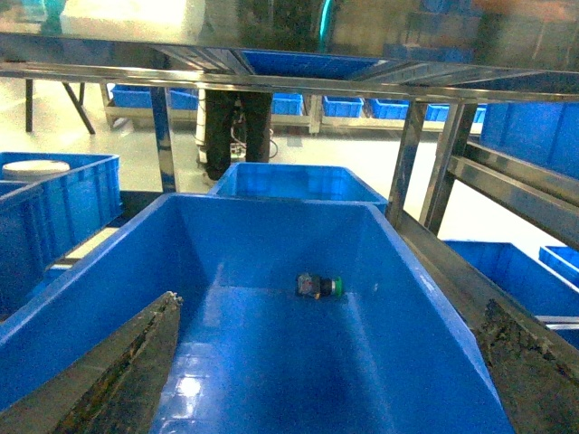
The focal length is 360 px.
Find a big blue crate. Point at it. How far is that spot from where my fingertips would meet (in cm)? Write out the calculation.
Where the fingertips would meet: at (327, 304), depth ≈ 10.1 cm
Big blue crate: at (246, 180), depth ≈ 101.2 cm
Forward = object depth − fingertip depth = 101.2 − 10.1 = 91.1 cm
Right of the fingertips ≈ -14.7 cm
Down from the fingertips ≈ -14.2 cm
Total distance = √(forward² + right² + down²) = √(91.1² + (-14.7)² + (-14.2)²) = 93.4 cm
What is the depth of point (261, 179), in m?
1.017
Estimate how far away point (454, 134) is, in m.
0.918
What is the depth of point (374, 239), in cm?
53.5
